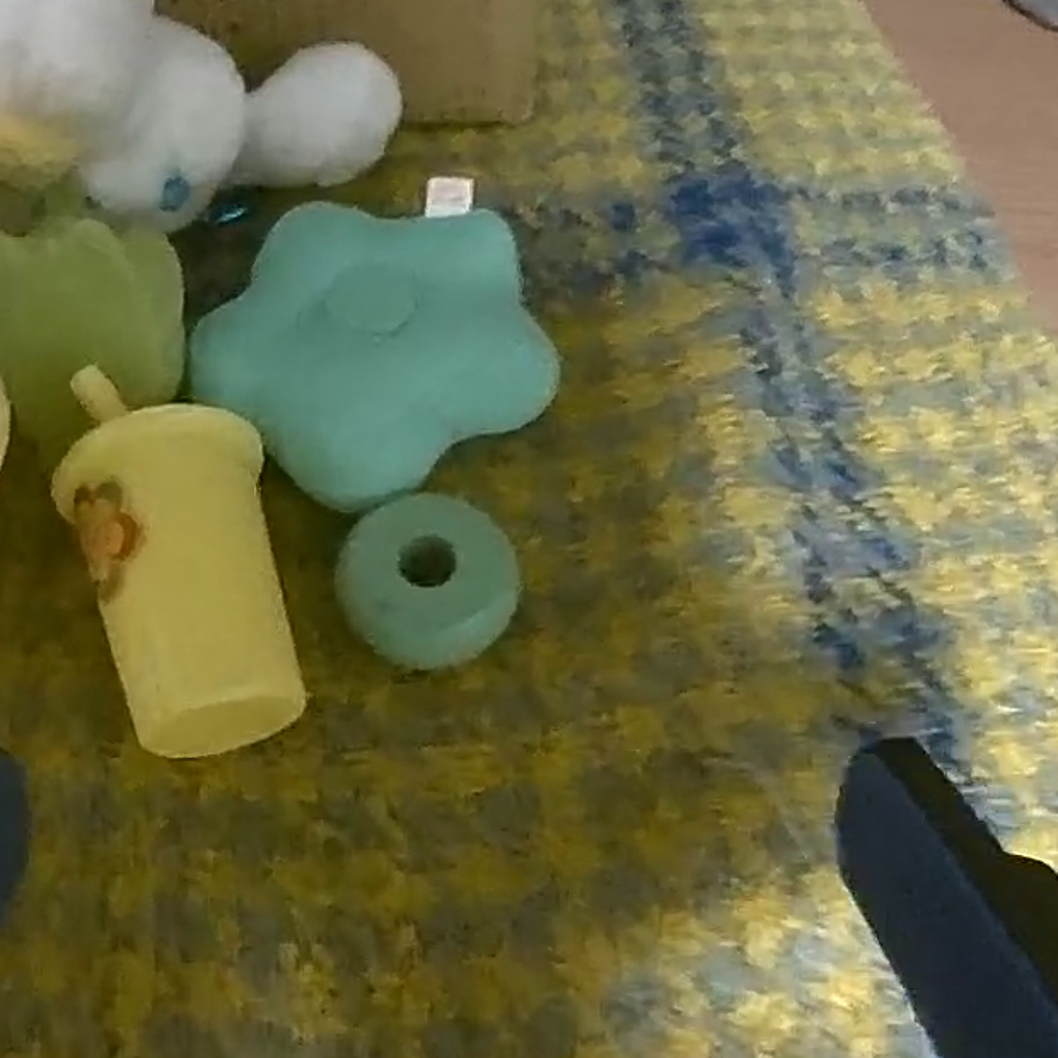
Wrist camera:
**Question:** If x were measured leftward from the right edge, which of the yellow toy cup and the image centre would have the higher x, the object or the centre?
**Answer:** the object

**Question:** Suppose you stand behind the camera facing the same way. Which shoulder, right or left, is the yellow toy cup farther from?
**Answer:** right

